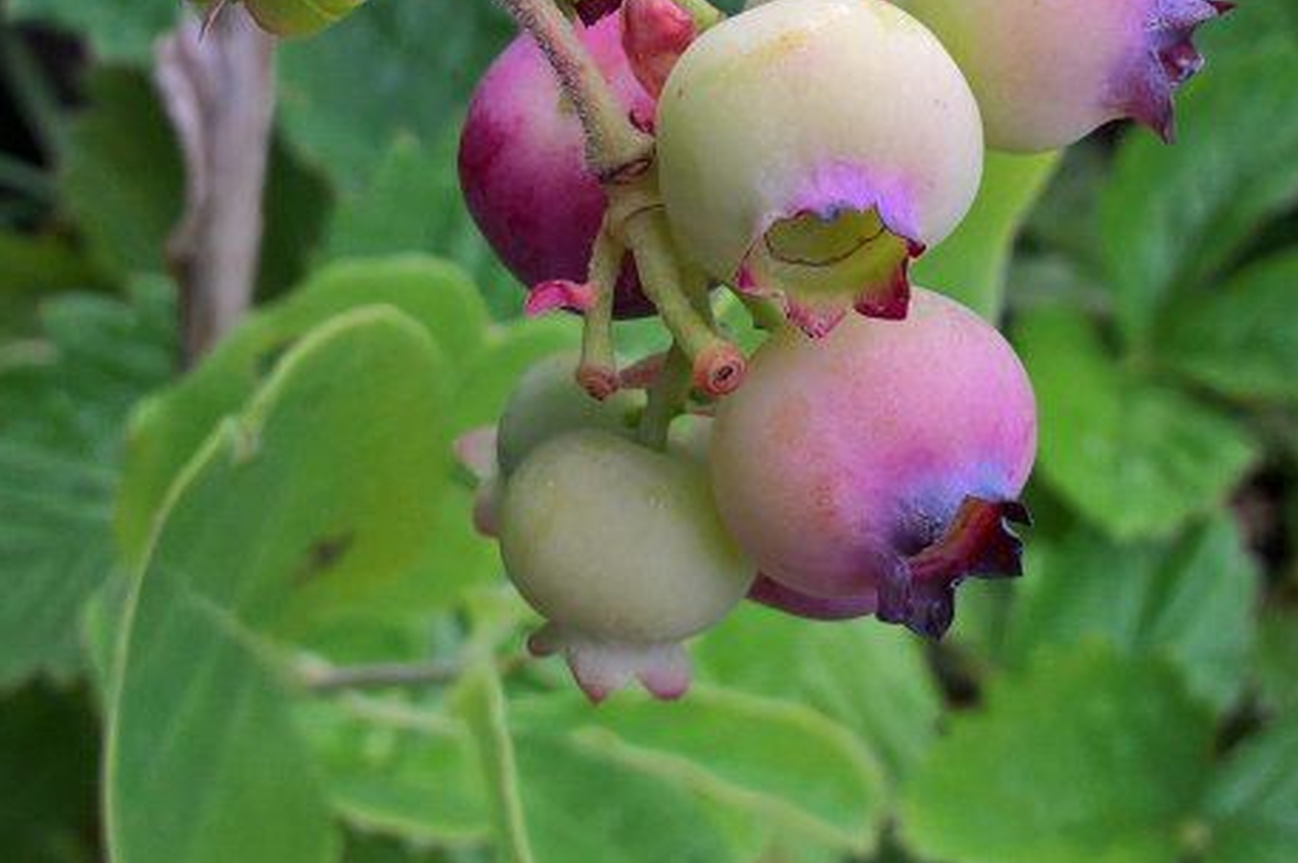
How wide do my fingers need to spread to hold the unripe blueberry @ column 816, row 151 in cm? -> 1.2
Could you figure out which of the unripe blueberry @ column 816, row 151 and the green leaf @ column 217, row 668 is farther away? -> green leaf
